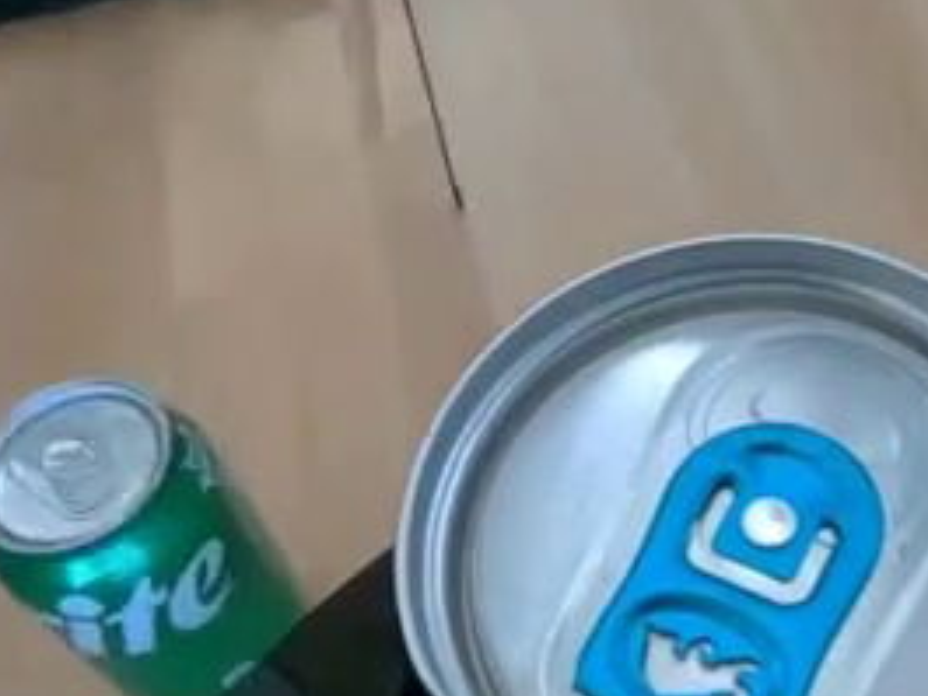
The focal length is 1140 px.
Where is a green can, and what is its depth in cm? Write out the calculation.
Pixel: (124, 540)
Opposite edges: (45, 626), (216, 455)
Apparent size = sqrt((216 - 45)**2 + (626 - 455)**2) = 242 px
Physical size ~ 6.3 cm
Distance from the camera = focal length * physical size / apparent size = 1140 * 6.3 / 242 = 29.7 cm
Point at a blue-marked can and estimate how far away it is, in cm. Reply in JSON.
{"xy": [779, 585], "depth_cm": 8.4}
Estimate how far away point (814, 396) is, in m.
0.092
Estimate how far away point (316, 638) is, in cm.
8.0
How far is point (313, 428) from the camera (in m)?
0.468
